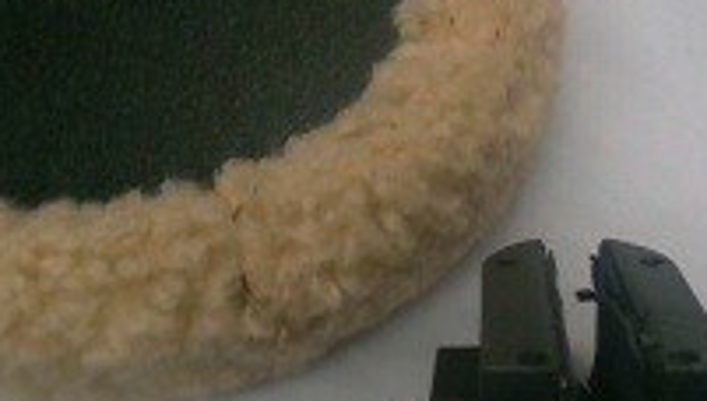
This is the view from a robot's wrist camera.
camera depth of the fleece @ (219, 272) (centimeters): 9.6
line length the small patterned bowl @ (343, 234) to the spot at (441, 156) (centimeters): not in frame
